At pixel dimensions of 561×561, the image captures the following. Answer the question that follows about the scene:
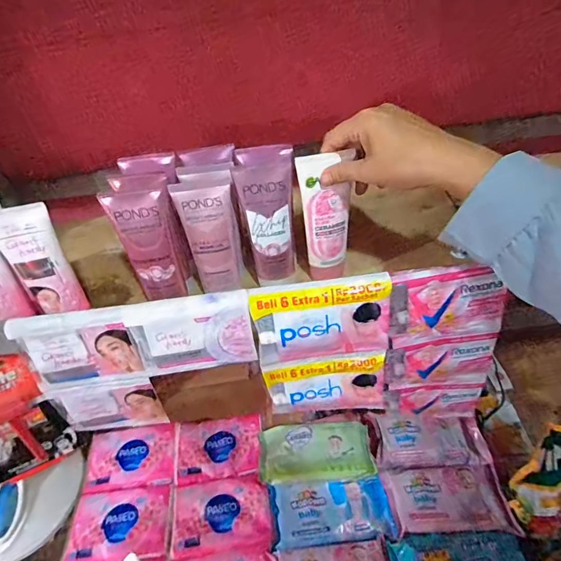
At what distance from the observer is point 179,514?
656mm

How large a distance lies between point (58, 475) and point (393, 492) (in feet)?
2.461

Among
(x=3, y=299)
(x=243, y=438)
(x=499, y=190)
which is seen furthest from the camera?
(x=243, y=438)

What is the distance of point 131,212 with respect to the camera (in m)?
0.385

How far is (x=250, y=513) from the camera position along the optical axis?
649 millimetres

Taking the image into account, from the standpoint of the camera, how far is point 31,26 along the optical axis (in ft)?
1.748

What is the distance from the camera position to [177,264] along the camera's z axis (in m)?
0.438

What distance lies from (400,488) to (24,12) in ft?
2.792

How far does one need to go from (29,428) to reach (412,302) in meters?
0.425

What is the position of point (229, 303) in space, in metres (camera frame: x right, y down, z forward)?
(-0.047, 0.021, 0.371)

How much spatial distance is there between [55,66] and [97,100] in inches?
2.60

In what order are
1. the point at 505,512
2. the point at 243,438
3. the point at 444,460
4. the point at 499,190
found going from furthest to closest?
the point at 243,438, the point at 444,460, the point at 505,512, the point at 499,190

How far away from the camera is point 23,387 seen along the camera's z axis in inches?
16.67

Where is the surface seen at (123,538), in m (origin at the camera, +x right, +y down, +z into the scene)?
(-0.249, 0.408, 0.637)

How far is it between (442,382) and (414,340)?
8.6cm

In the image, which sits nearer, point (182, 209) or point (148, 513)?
point (182, 209)

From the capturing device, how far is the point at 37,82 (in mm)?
572

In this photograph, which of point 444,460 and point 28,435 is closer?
point 28,435

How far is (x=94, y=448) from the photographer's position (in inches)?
30.03

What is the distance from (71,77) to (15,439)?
1.604 ft

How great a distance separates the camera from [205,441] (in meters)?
0.743

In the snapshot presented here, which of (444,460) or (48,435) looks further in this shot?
(444,460)

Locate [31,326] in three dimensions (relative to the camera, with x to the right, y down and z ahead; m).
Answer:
(-0.229, 0.042, 0.370)
